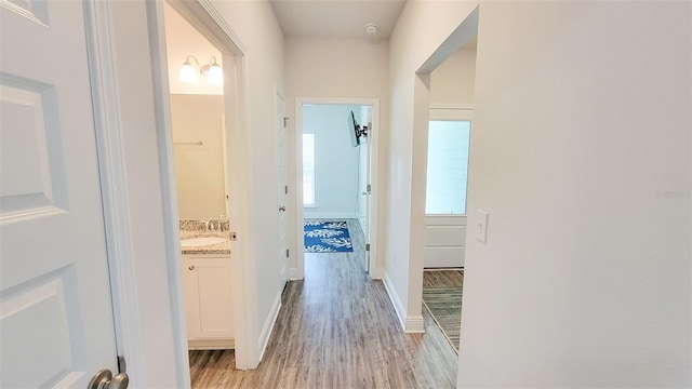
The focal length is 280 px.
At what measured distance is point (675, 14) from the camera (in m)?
0.52

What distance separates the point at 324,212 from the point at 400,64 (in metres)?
4.60

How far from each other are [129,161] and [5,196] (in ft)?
0.93

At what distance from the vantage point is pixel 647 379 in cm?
58

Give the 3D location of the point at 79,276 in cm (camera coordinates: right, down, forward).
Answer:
(-63, 19, 67)

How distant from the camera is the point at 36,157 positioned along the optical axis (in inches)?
22.9

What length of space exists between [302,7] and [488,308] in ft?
8.88

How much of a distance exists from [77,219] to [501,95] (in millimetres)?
1370

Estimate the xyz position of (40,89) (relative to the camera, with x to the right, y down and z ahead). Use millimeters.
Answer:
(-641, -221, 589)

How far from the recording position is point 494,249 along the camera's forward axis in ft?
3.68

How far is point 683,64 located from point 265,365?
2.37 meters

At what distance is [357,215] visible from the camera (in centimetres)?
675

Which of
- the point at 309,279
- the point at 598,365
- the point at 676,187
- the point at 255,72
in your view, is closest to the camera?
the point at 676,187

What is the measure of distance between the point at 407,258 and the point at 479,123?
142cm

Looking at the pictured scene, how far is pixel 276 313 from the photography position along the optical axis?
2.58 metres

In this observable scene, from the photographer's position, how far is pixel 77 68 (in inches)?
26.3

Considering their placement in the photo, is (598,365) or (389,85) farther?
(389,85)

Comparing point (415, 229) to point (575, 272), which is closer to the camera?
point (575, 272)

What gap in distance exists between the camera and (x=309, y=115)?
647 cm

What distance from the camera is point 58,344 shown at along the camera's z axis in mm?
619

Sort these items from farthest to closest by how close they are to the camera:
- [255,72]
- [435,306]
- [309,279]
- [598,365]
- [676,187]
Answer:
1. [309,279]
2. [435,306]
3. [255,72]
4. [598,365]
5. [676,187]

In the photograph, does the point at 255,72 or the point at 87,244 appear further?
the point at 255,72

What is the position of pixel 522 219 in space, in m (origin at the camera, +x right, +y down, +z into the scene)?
(0.60, 0.09, 0.95)
